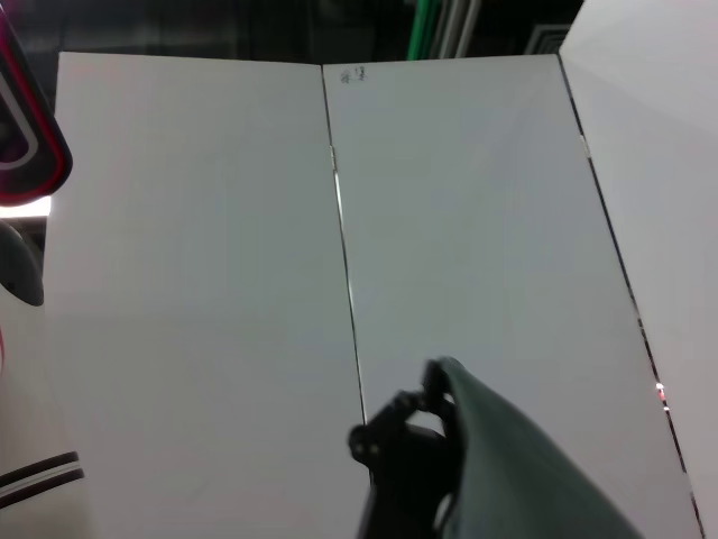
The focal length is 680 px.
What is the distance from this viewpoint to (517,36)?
2653 millimetres

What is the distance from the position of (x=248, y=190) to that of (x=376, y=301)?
0.237m

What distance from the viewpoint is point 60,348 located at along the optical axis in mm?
805

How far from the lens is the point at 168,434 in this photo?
0.785m

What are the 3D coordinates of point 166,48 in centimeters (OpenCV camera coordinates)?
(-77.2, -86.2, 265.1)

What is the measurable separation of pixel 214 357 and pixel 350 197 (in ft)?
0.973

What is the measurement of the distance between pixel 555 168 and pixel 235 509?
2.153ft

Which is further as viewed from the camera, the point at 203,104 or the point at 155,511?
the point at 203,104

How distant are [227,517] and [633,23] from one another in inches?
31.61

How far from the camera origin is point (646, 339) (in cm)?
92.1

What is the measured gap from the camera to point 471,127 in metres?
1.041

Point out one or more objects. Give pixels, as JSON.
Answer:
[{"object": "green cloth", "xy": [527, 473]}]

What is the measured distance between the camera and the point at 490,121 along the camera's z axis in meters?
1.049

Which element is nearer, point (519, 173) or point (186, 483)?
point (186, 483)

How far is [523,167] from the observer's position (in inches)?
40.18

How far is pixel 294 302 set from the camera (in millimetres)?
882

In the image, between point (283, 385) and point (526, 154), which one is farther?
point (526, 154)

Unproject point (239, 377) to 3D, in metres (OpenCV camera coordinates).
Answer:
(-0.154, 0.129, 0.828)
